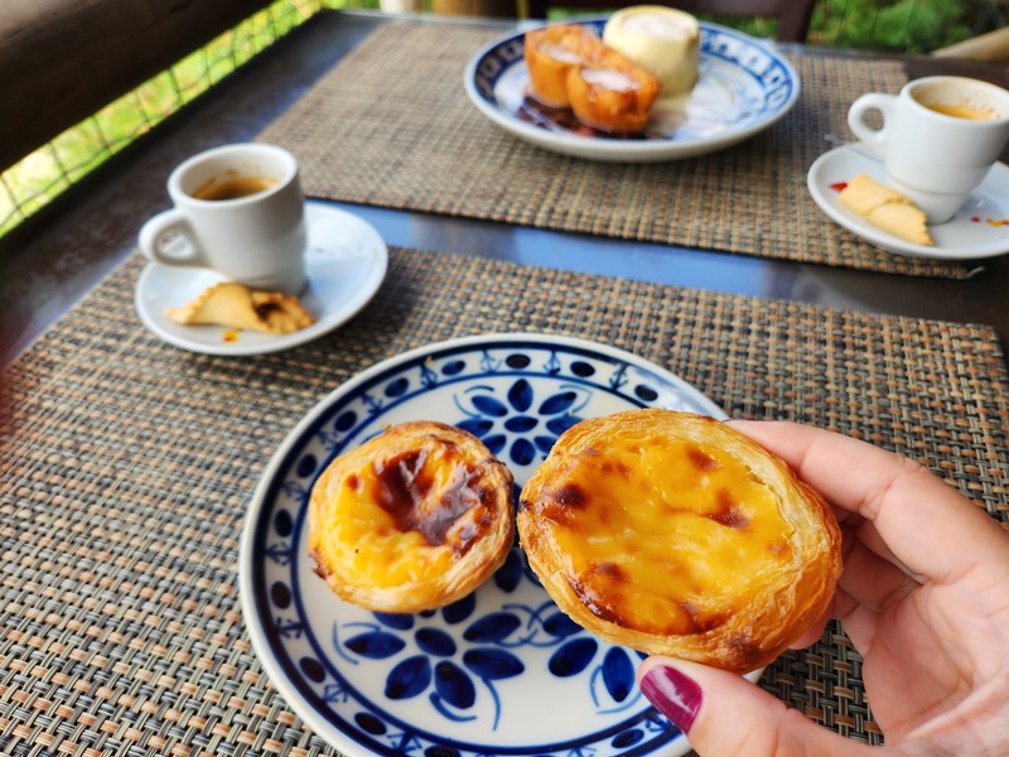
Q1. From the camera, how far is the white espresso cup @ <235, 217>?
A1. 0.406 meters

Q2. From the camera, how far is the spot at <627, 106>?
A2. 0.496 meters

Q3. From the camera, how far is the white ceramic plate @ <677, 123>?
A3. 0.525 meters

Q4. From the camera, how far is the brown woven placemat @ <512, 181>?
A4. 0.505 meters

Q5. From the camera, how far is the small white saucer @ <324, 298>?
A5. 0.438 meters

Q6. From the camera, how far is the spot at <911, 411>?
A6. 0.381 meters

